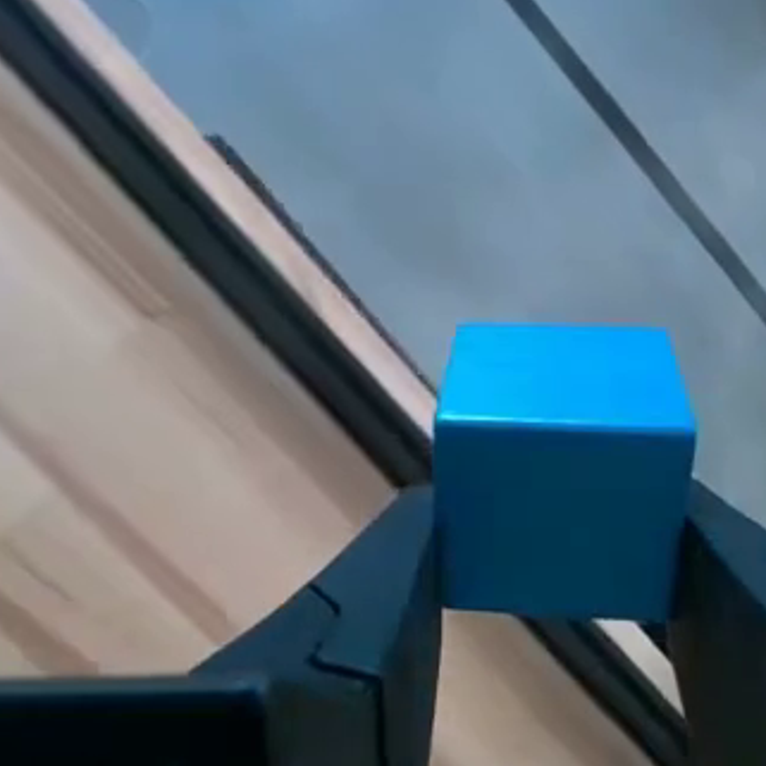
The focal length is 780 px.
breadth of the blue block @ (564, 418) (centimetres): 3
